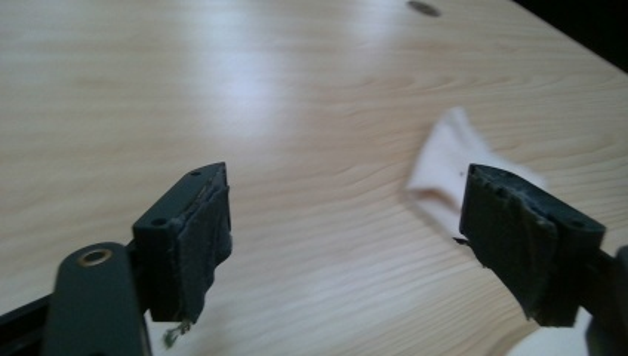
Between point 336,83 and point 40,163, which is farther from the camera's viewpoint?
point 336,83

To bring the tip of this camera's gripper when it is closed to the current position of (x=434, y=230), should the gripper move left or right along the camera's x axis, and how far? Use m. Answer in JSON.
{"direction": "right", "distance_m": 0.059}

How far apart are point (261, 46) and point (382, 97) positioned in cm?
11.1

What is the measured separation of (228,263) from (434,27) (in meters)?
0.388

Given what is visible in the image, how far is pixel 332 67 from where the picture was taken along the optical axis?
0.907 feet

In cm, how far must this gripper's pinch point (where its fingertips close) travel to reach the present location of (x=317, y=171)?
8.2

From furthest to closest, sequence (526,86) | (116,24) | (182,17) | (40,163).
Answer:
1. (526,86)
2. (182,17)
3. (116,24)
4. (40,163)

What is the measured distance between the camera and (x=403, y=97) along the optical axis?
27.1cm

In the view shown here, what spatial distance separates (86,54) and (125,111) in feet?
0.216

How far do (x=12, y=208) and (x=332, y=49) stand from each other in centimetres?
25.4

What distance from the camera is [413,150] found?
0.746 ft

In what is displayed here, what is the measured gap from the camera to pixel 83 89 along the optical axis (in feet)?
0.632

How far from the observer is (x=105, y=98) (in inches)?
7.56

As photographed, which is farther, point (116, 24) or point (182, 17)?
point (182, 17)

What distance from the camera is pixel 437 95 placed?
28.6 cm

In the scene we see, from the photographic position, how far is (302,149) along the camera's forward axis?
202mm

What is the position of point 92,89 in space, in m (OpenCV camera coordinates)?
(-0.135, -0.054, 0.194)

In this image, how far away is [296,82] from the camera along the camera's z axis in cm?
24.9

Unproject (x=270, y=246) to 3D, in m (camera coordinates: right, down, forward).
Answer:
(-0.021, 0.033, 0.154)

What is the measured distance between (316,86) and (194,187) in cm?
18.9

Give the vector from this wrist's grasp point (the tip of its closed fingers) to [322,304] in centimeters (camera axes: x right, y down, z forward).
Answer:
(-0.6, 5.4, 3.0)

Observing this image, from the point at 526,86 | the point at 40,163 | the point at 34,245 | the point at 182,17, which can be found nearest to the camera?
the point at 34,245

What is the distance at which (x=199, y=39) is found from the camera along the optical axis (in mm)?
257

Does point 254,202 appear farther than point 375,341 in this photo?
Yes

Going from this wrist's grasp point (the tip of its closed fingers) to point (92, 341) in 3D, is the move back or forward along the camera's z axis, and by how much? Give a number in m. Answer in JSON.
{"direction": "back", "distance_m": 0.066}

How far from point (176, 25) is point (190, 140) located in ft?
0.441

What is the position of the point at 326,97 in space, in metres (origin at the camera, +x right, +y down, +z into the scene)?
(0.009, -0.062, 0.245)
